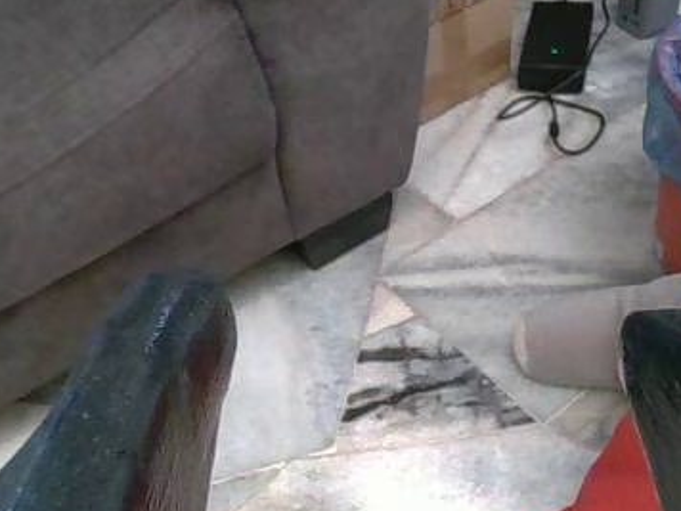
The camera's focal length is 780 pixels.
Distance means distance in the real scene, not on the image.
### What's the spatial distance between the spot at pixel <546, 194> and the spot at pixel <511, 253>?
Around 116mm, point to point.

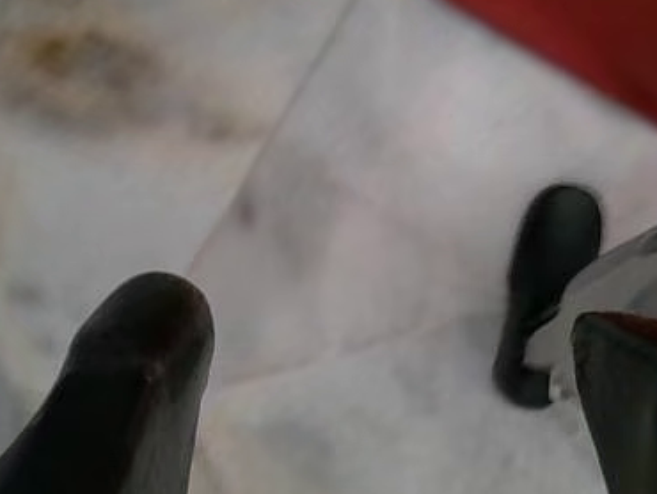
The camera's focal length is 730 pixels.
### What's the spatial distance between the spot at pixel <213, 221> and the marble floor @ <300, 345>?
Around 132mm, point to point.

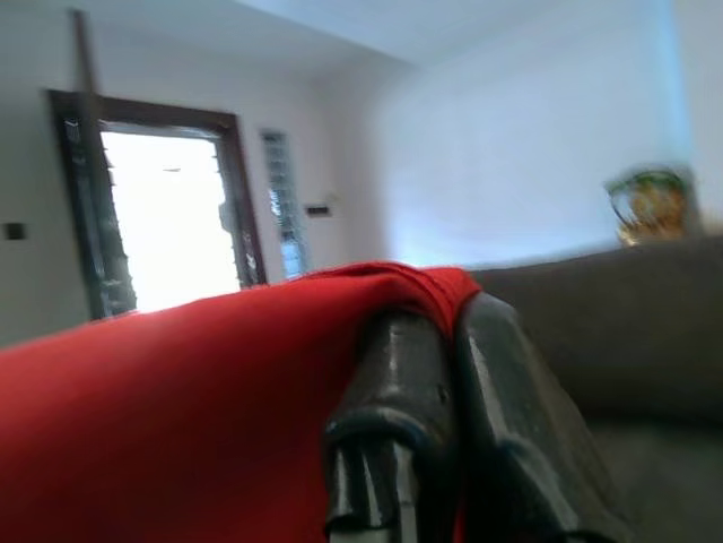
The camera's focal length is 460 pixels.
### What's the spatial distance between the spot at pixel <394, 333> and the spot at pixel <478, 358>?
Around 13mm, point to point.

